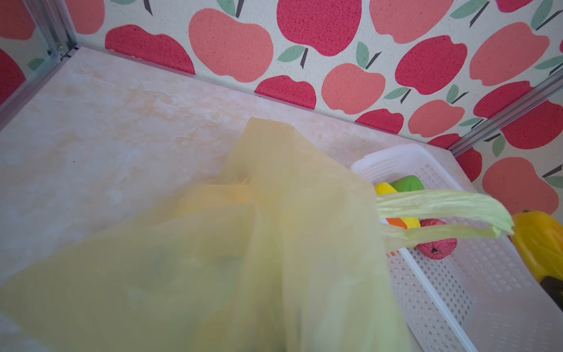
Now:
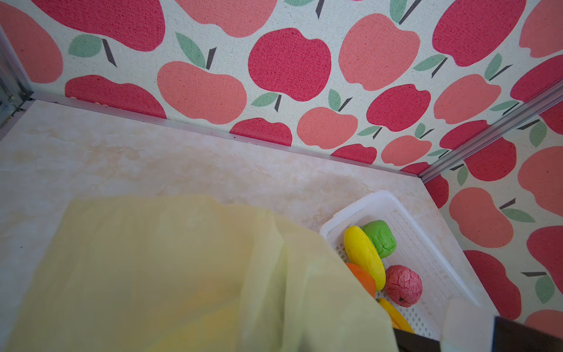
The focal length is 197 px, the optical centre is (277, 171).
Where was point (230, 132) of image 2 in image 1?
[255, 91]
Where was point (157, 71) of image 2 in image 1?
[189, 19]
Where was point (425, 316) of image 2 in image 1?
[459, 274]
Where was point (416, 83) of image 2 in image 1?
[452, 34]
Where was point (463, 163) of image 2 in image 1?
[499, 132]
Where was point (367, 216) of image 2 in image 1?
[396, 174]
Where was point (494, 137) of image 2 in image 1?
[537, 101]
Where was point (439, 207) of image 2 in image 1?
[471, 180]
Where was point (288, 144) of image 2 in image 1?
[312, 107]
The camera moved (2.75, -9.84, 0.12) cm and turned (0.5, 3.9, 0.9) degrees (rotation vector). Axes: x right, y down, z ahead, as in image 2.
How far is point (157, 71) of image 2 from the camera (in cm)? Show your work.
Match in image 1: (189, 19)
Lens distortion: small, but non-square pixels can throw off triangulation
Estimated depth ~ 39.5 cm
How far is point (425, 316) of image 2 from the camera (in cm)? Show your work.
Match in image 1: (459, 274)
Lens distortion: small, but non-square pixels can throw off triangulation
Estimated depth ~ 43.3 cm
